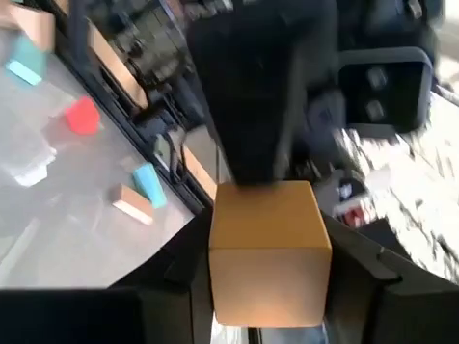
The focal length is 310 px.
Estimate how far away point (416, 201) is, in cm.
343.8
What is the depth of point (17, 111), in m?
0.32
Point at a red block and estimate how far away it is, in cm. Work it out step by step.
Position in the image: (81, 114)
Edges: (74, 104), (93, 133)
Apparent size = sqrt((93 - 74)^2 + (133 - 104)^2) = 35 px
Physical size ≈ 4.3 cm
Distance = focal length * physical size / apparent size = 310 * 4.3 / 35 = 38.1 cm
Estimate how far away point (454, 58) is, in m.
2.89
